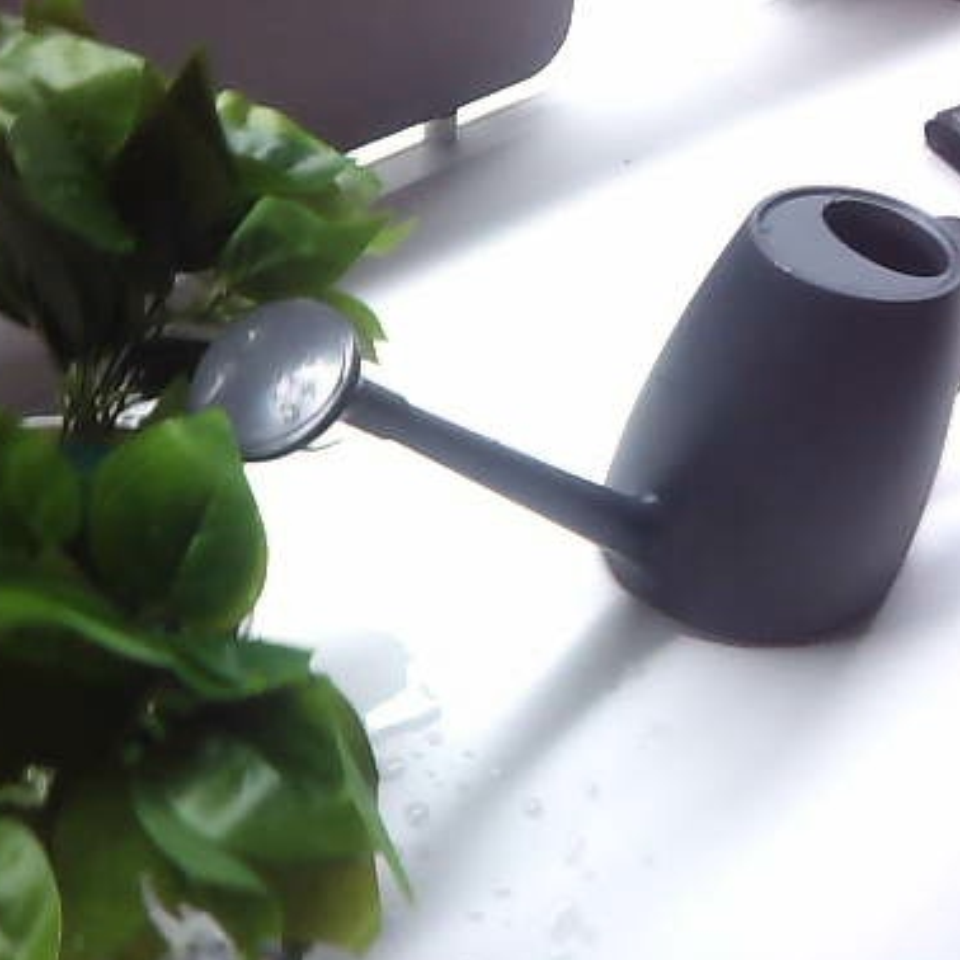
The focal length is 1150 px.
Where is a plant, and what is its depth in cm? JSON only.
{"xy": [156, 201], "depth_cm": 37.0}
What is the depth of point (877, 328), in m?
0.413
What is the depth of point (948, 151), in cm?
75.1
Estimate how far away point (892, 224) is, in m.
0.454
